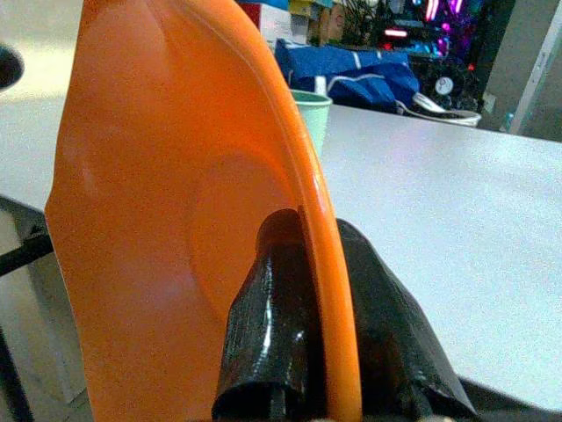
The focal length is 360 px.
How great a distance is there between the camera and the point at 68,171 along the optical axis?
0.18m

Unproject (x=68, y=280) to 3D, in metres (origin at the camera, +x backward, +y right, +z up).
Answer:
(-0.183, -0.111, -0.037)

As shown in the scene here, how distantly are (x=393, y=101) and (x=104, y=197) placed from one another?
0.82m

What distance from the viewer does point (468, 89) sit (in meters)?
1.07

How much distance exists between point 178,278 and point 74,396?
0.96 meters

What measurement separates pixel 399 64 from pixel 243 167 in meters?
0.86

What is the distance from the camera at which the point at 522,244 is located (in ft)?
0.96

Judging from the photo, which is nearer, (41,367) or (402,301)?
(402,301)

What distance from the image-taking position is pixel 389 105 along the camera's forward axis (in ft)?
2.83

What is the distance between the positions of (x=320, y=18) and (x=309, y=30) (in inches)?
3.63

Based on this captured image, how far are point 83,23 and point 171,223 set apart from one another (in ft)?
0.27

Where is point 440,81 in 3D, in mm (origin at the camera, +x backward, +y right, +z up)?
(-1066, 476, 380)

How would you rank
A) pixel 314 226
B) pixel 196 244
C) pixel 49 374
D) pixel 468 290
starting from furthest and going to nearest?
1. pixel 49 374
2. pixel 468 290
3. pixel 196 244
4. pixel 314 226

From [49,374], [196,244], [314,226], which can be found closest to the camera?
[314,226]

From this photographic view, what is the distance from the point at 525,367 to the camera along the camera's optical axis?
0.568ft

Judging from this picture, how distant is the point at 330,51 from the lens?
0.86 m

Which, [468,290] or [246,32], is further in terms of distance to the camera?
[468,290]

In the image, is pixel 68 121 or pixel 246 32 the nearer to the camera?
pixel 246 32

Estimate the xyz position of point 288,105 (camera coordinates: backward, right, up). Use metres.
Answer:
(-0.060, 0.001, 0.017)

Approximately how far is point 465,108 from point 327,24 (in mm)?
602

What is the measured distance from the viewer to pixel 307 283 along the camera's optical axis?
62 mm

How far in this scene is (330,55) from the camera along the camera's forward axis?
858 mm

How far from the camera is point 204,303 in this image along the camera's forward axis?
5.94 inches
